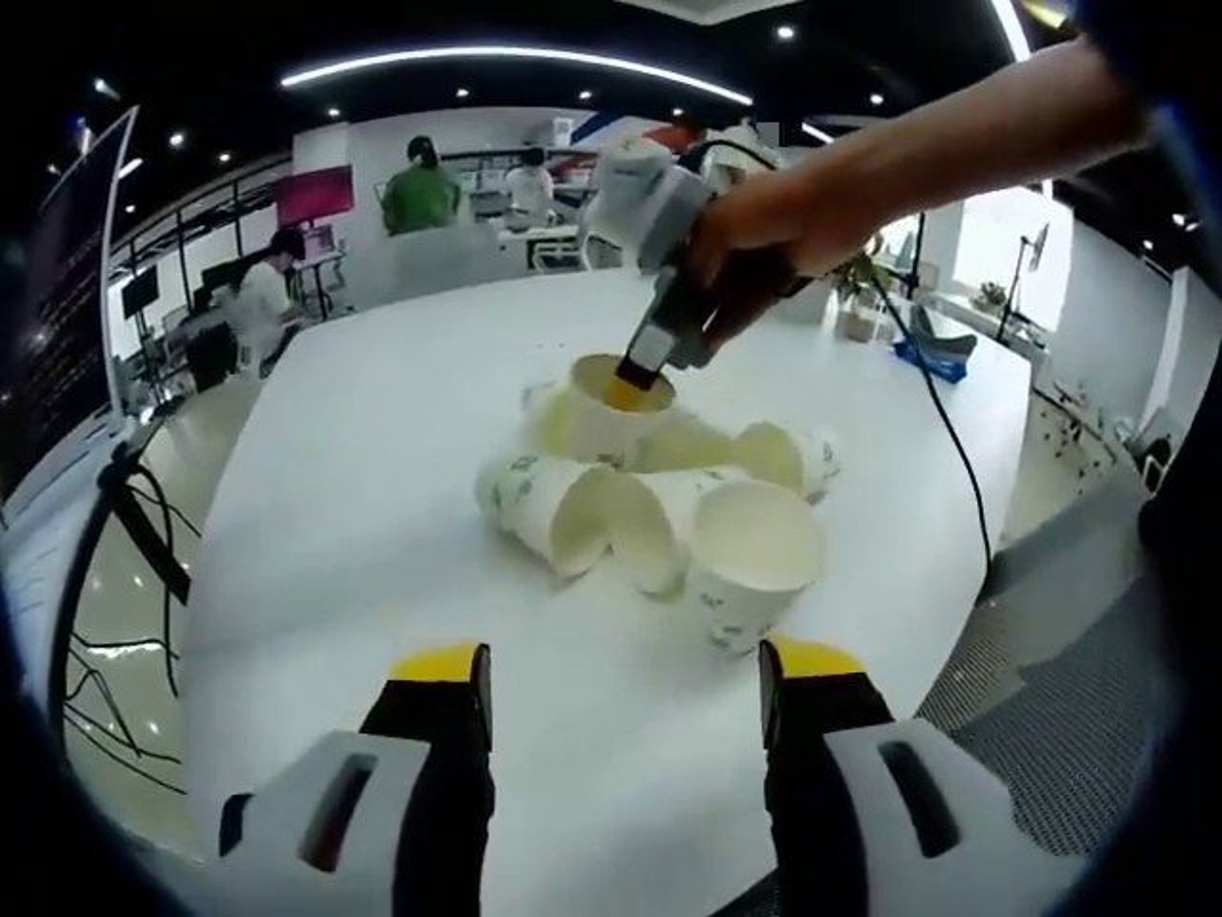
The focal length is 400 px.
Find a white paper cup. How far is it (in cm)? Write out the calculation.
Position in the image: (604, 434)
Endpoints: (568, 402), (665, 422)
Span in pixels = sqrt((665 - 568)^2 + (422 - 402)^2) = 99 px
Real span ≈ 6.5 cm
Depth = focal length * real span / span in pixels = 400 * 6.5 / 99 = 26.3 cm
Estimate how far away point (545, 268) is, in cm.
260.7
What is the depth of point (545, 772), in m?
0.152
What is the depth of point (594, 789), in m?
0.147
